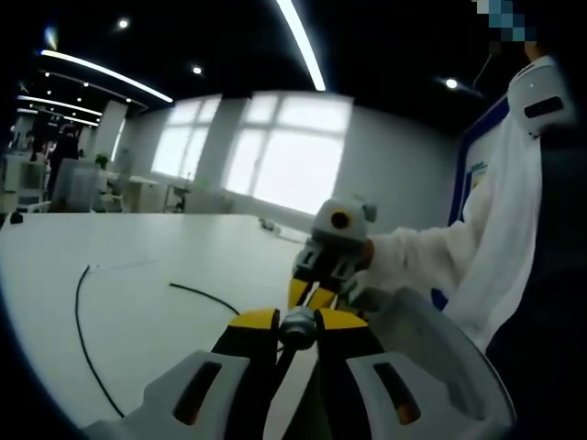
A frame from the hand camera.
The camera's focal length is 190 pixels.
What's the range from the camera to the spot at pixel column 392, row 273? [meters] Roughly is fine. Reply in plain English.
=> The depth is 0.3 m.
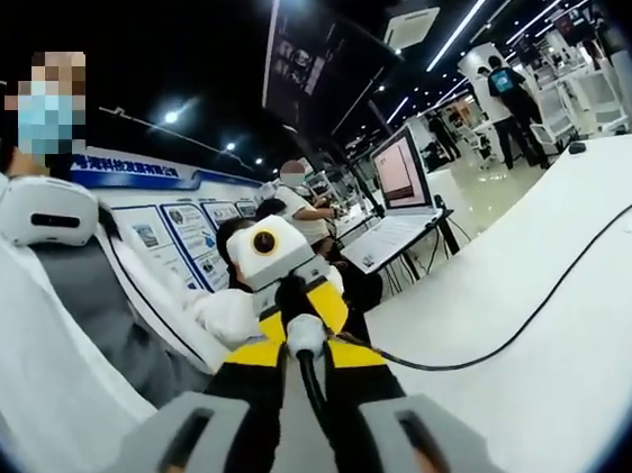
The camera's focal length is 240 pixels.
What's the range from the camera to the gland at column 304, row 335? [meters] Roughly is fine. Reply in plain English.
=> The depth is 0.1 m.
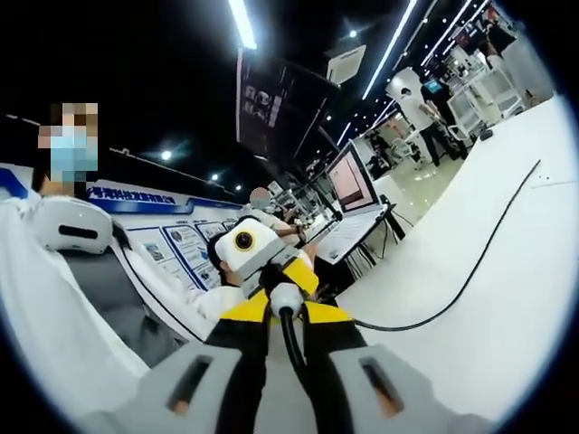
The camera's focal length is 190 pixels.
What's the range from the camera to the open laptop at column 348, row 180? [meters] Roughly is fine. Reply in plain English.
=> The depth is 0.7 m.
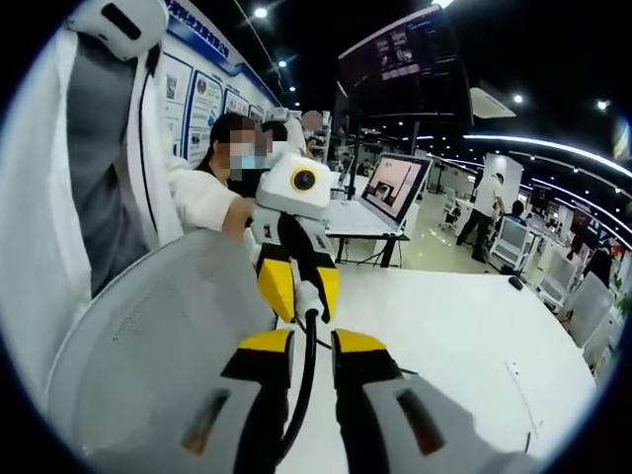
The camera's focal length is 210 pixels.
What's the range from the camera to the spot at pixel column 425, row 254? [meters] Roughly is fine. Reply in plain English.
=> The depth is 2.7 m.
